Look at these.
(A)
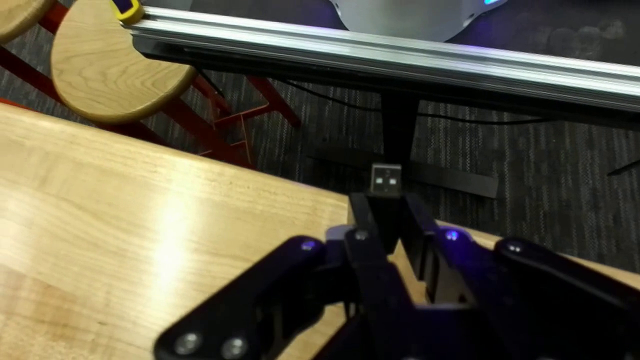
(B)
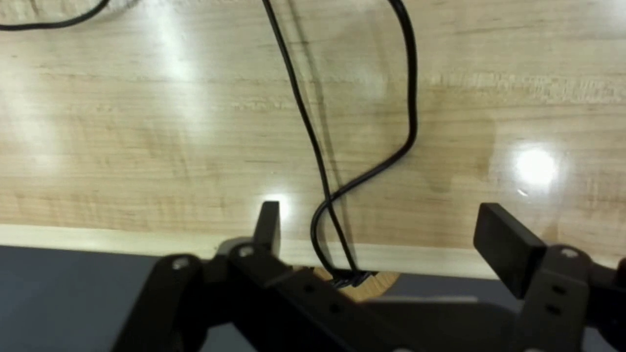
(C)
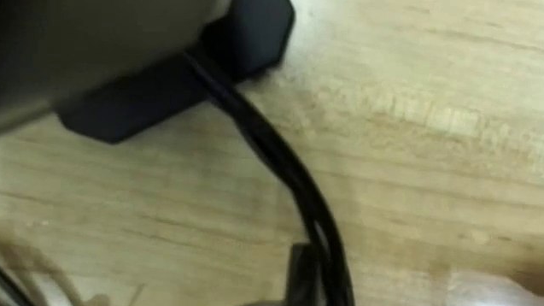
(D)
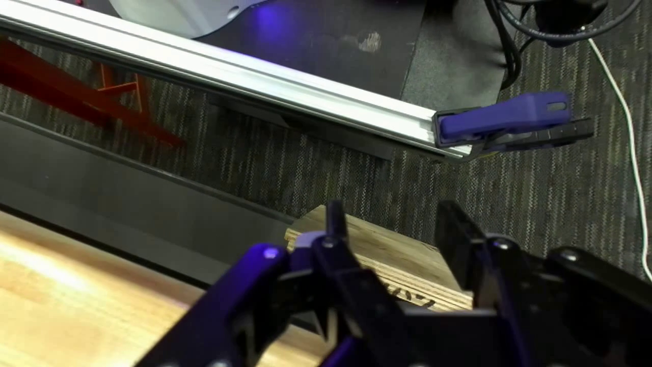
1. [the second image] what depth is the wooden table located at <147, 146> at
0.214 m
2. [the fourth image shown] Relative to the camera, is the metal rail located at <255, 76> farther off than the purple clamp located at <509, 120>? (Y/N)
Y
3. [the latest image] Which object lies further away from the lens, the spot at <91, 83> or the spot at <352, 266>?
the spot at <91, 83>
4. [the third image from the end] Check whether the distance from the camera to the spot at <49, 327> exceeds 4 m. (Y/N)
N
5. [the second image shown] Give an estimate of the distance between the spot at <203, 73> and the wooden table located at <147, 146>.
0.059 m
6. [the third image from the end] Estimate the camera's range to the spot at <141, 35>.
0.191 m
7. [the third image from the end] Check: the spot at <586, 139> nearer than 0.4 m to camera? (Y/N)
Y
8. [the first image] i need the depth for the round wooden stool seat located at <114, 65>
0.659 m
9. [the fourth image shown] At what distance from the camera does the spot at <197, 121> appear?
1.230 m
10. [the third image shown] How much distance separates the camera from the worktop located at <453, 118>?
0.168 m
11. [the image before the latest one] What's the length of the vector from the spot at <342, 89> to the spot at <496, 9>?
0.047 m
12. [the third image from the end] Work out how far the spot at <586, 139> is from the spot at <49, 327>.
2.462 m
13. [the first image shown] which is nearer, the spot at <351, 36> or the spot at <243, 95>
the spot at <351, 36>
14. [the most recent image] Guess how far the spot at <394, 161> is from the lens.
1.189 m
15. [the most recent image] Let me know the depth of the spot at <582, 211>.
1.151 m
